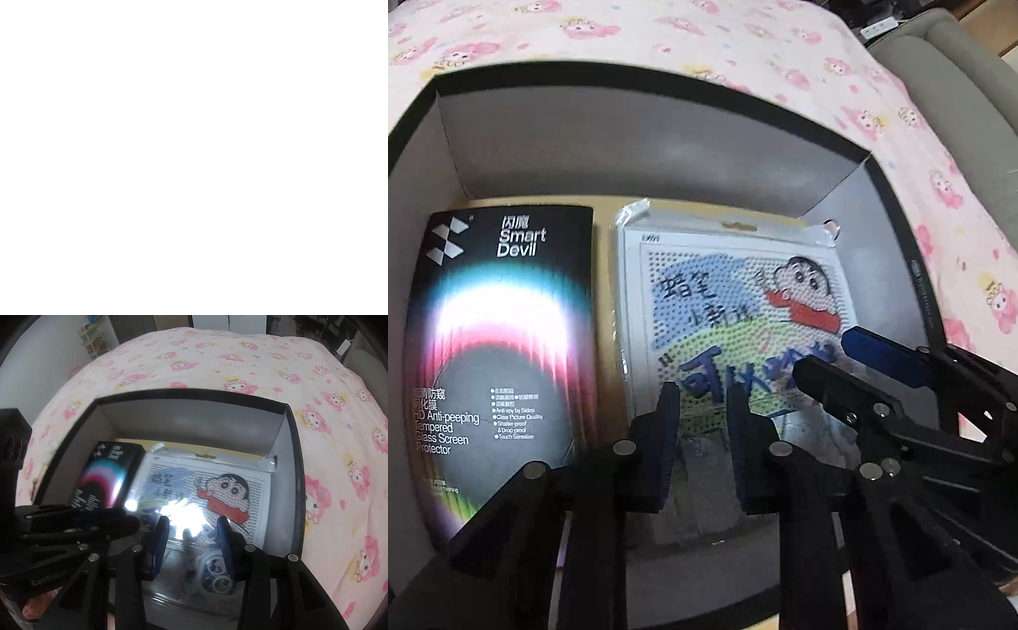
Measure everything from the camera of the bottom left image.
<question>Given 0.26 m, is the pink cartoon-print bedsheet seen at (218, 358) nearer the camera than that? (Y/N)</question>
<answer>N</answer>
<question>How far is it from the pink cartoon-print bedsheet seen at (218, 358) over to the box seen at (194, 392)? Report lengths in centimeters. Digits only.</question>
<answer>36.4</answer>
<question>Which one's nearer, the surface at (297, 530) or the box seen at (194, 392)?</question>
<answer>surface at (297, 530)</answer>
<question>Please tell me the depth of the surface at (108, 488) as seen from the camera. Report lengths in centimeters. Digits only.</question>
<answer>18.3</answer>
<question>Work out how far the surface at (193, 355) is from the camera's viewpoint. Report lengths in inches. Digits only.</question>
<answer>15.3</answer>
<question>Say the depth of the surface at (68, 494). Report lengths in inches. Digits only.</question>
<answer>7.2</answer>
